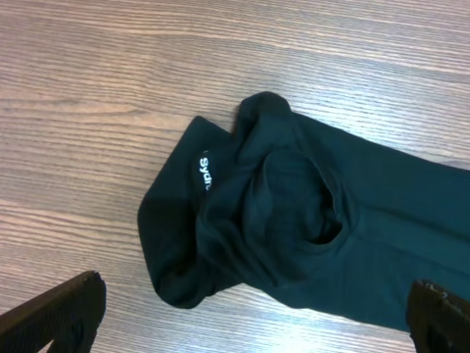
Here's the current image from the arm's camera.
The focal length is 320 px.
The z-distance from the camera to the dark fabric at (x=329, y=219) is 12.7 inches.
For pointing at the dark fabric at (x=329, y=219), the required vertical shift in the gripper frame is down.
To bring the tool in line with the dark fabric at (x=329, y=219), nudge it right.
